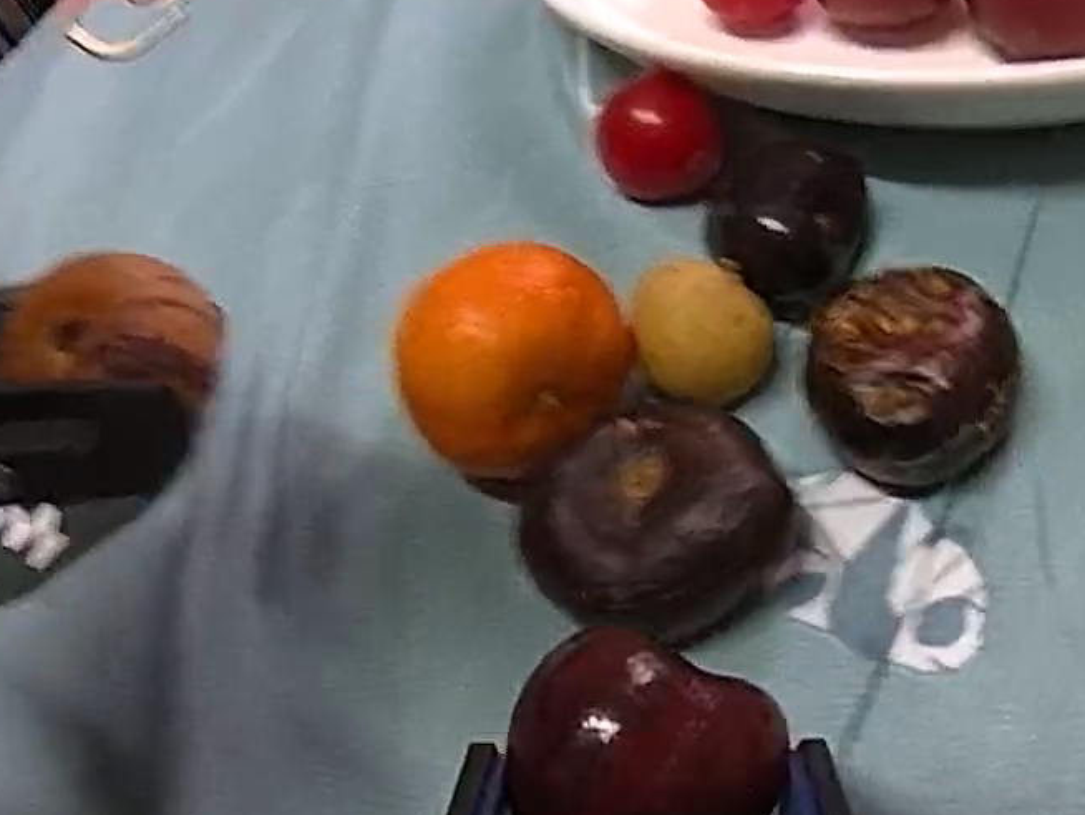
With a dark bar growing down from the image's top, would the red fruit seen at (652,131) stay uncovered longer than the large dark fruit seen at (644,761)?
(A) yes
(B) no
B
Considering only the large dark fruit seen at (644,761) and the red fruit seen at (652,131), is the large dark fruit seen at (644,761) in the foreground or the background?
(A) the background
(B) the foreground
B
